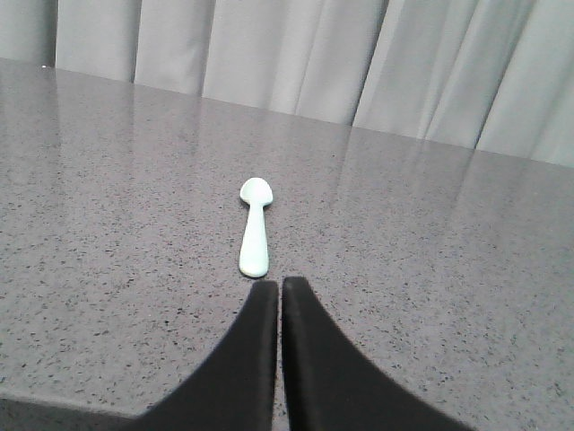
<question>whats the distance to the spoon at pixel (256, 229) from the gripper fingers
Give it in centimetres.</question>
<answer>24.5</answer>
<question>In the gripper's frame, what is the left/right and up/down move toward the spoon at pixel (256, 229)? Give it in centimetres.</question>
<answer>left 1.2, then down 8.7</answer>
